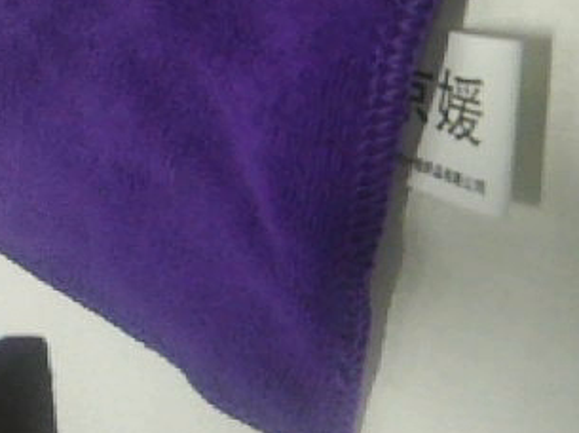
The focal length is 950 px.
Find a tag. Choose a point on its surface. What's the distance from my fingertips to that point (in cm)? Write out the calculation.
Where the fingertips would meet: at (373, 400), depth ≈ 12.0 cm
Tag: at (462, 92), depth ≈ 13.0 cm
Forward = object depth - fingertip depth = 13.0 - 12.0 = 1.0 cm
Right of the fingertips ≈ 1.2 cm
Down from the fingertips ≈ -4.0 cm
Straight-line distance = √(forward² + right² + down²) = √(1.0² + 1.2² + (-4.0)²) = 4.3 cm
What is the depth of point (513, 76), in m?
0.124
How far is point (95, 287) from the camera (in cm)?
19.0
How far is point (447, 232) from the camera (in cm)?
14.0
